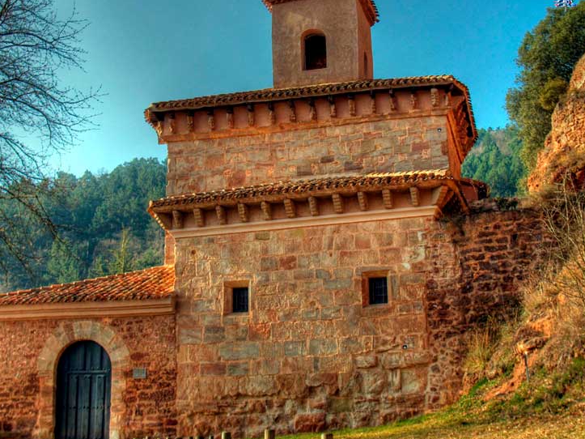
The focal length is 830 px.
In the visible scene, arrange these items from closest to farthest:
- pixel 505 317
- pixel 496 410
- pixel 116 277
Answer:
pixel 496 410 < pixel 505 317 < pixel 116 277

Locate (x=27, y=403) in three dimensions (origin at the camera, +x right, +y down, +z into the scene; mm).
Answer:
(-5349, 3721, 16729)

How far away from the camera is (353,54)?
19281 millimetres

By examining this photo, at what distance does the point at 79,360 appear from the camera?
1691 centimetres

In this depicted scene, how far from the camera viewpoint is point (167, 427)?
15.9 metres

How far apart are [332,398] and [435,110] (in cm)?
600

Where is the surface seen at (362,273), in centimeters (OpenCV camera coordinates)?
(130, 100, 1551)

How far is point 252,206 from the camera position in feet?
53.5

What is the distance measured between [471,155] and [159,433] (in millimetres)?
48251

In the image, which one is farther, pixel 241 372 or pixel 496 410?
pixel 241 372

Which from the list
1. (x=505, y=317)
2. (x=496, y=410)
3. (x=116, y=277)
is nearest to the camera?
(x=496, y=410)

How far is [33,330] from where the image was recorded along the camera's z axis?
55.9 ft

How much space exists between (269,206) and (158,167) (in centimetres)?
5710

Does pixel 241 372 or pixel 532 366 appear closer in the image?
pixel 532 366

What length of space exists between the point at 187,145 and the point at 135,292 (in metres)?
3.37

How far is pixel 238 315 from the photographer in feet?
52.7

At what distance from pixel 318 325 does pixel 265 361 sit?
4.00 ft

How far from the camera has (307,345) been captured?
15465mm

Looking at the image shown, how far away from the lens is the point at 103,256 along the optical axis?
6086cm

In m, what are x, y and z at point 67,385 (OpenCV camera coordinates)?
(-4.59, 3.38, 16.89)

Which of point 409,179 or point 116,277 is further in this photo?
point 116,277

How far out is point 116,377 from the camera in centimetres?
1641

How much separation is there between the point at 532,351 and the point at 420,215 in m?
3.33
